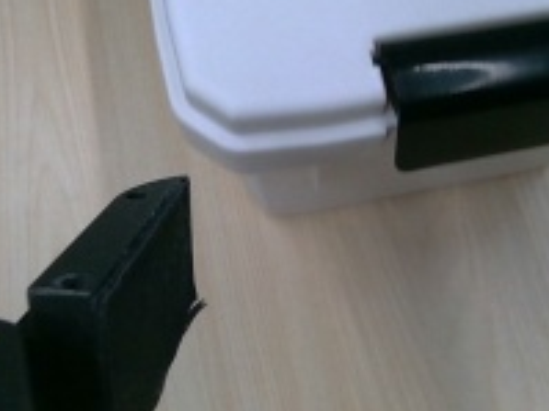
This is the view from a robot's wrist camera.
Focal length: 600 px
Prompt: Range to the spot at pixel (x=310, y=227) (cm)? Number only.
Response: 29.1

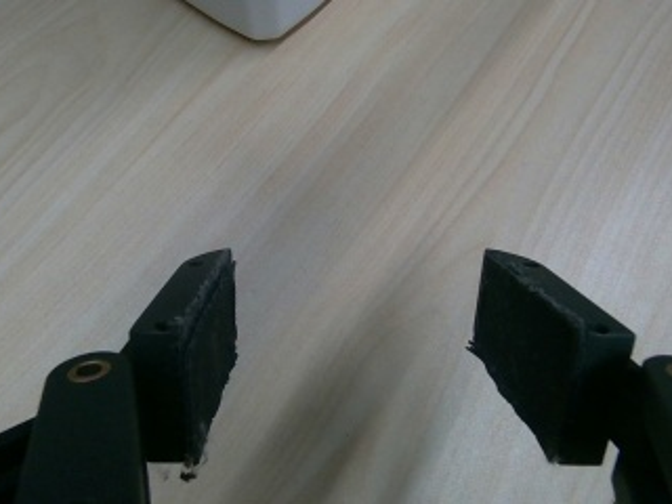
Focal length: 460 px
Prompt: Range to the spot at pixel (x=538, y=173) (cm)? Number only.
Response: 16.9

